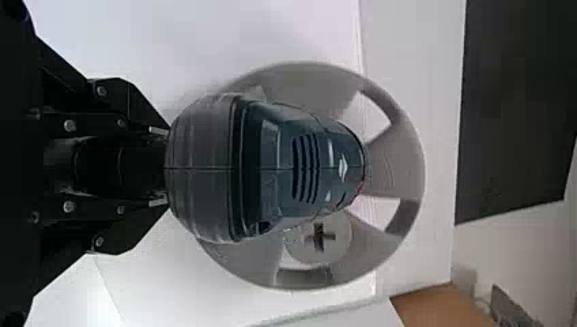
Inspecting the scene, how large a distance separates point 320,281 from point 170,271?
0.706ft

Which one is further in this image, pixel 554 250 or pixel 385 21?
pixel 554 250

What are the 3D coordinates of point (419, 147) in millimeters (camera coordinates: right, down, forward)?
(145, -19, 321)

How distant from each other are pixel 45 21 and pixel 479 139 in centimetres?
132.5

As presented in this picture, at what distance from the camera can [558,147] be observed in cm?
125.1

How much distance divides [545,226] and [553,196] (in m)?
0.17

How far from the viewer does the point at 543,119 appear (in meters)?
1.19

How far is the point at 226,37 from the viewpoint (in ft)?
1.11

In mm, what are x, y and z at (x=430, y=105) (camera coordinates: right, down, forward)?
(499, -209, 1020)

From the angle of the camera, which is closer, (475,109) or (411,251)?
(475,109)

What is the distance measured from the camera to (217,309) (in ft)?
1.51

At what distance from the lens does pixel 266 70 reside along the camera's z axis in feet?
0.99

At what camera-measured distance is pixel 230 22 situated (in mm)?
333

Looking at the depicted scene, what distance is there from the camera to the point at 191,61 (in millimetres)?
341

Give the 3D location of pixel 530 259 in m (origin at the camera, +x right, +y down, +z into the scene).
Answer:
(1.221, 0.473, 1.466)

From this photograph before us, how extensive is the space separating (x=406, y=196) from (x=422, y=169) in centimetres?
3.6

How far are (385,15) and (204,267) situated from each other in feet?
2.88

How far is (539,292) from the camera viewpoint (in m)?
1.56

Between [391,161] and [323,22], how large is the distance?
0.18m

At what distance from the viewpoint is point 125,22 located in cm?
31.9

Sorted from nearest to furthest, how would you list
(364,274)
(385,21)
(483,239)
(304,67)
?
1. (304,67)
2. (364,274)
3. (385,21)
4. (483,239)

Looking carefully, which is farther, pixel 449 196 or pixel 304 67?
pixel 449 196

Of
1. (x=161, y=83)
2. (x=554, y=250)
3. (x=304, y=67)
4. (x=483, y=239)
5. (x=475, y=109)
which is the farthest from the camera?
(x=554, y=250)
